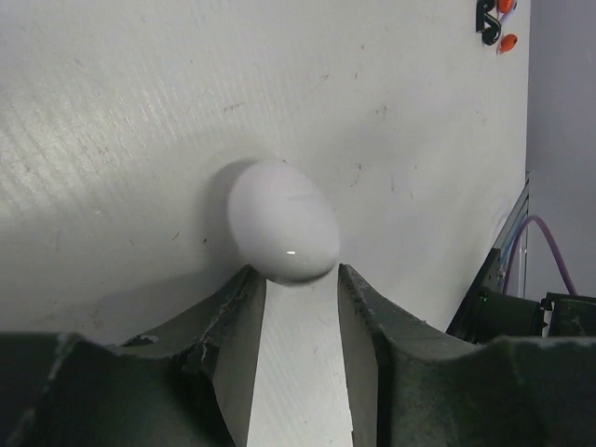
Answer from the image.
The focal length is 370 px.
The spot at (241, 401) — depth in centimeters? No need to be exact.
Around 11 centimetres
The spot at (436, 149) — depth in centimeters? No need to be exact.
Around 28 centimetres
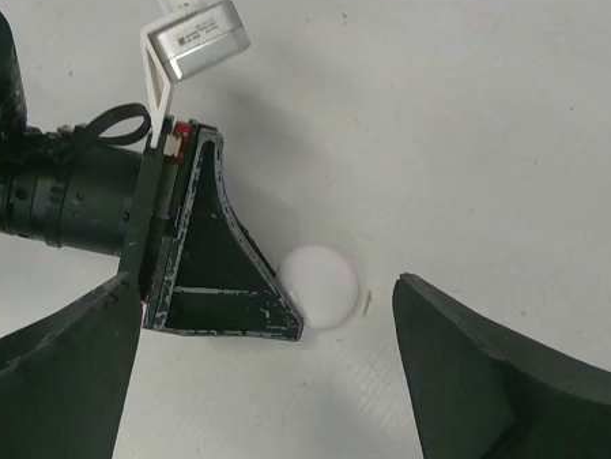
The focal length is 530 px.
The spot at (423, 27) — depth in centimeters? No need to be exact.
Around 38 centimetres
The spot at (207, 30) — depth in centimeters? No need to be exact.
Around 23 centimetres
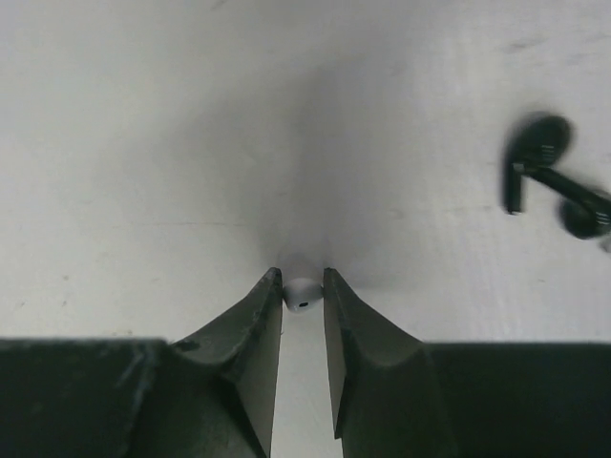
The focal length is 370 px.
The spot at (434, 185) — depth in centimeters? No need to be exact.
Around 13 centimetres
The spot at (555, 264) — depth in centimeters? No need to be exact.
Around 13 centimetres
